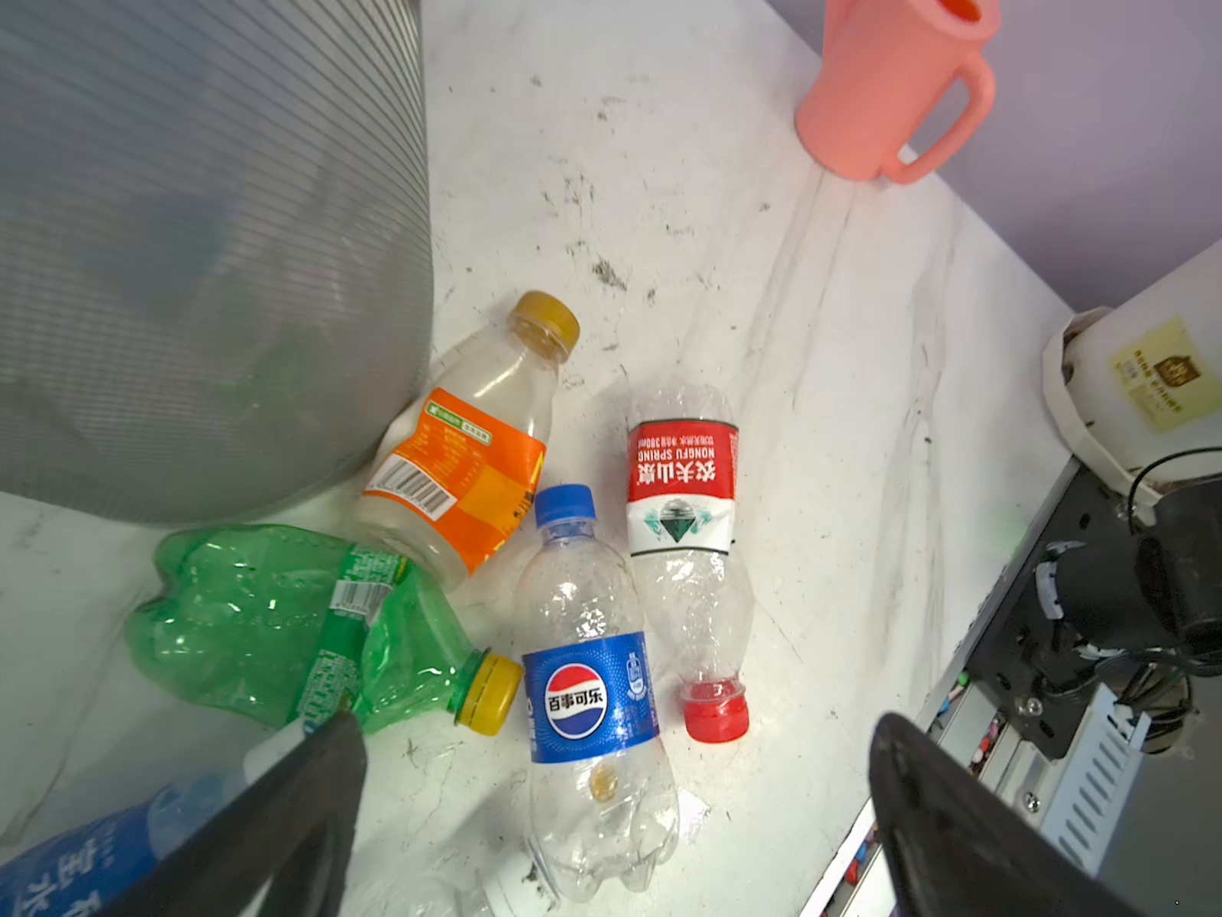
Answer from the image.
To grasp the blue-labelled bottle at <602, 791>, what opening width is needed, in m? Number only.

0.055

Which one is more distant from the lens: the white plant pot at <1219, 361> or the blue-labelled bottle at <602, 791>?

white plant pot

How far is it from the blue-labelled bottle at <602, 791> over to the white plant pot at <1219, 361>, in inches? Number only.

17.4

